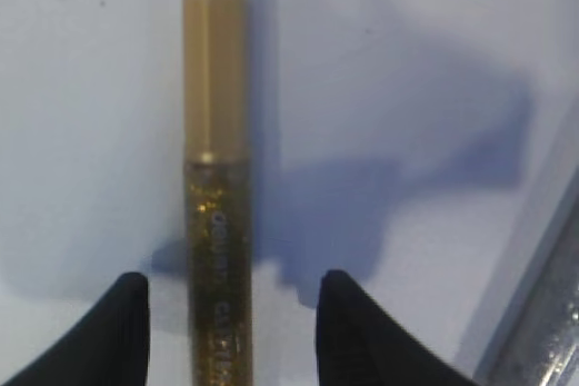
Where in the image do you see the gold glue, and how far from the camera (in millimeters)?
x=216, y=250, 117mm
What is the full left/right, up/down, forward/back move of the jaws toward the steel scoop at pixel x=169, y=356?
Not found
